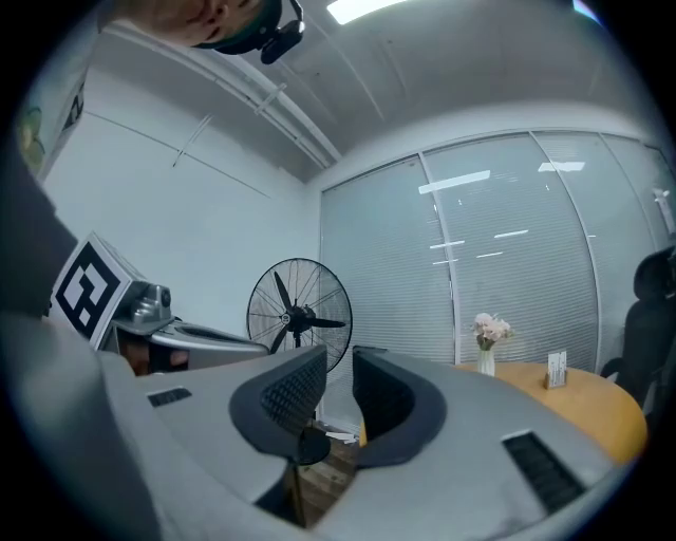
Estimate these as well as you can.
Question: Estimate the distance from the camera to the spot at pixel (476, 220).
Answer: ~86.5 cm.

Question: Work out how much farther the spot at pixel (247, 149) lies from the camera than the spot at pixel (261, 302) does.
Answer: ~29.1 cm.

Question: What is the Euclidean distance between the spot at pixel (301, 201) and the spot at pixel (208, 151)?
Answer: ~114.9 cm.

